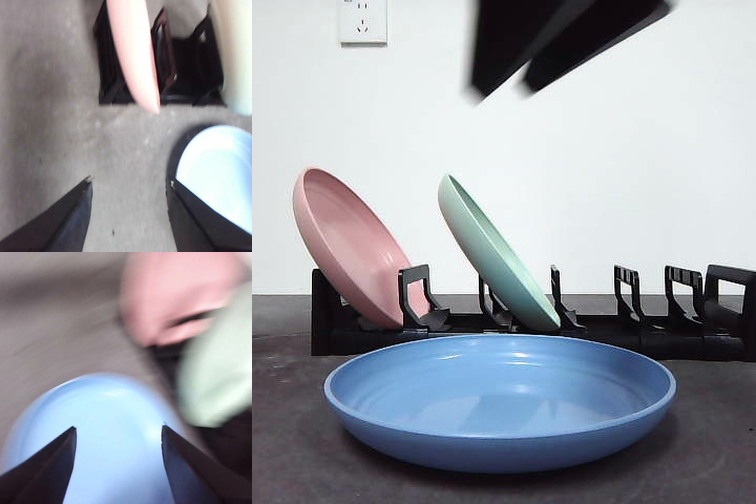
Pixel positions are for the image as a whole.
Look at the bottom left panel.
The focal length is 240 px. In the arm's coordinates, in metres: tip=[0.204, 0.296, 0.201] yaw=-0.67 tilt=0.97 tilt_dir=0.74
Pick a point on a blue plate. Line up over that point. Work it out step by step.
Blue plate: at (114, 425)
Spot straight below the gripper: (81, 485)
Offset right in the picture ≈ 0.035 m
Offset up in the picture ≈ 0.071 m
Picture right, in the arm's axes = (cos(yaw), sin(yaw)) = (cos(-0.67), sin(-0.67)) = (0.784, -0.621)
Picture up, in the arm's axes = (-sin(yaw), cos(yaw)) = (0.621, 0.784)
Move = offset right · picture right + offset up · picture up = 0.035 · (0.784, -0.621) + 0.071 · (0.621, 0.784) = (0.072, 0.034) m
New position = tip + move = (0.204, 0.296) + (0.072, 0.034) = (0.276, 0.330) m
Length of the move = √(0.072² + 0.034²) = 0.080 m
Lined up before moving (within 0.02 m)? 0.080 ≥ 0.02, so no
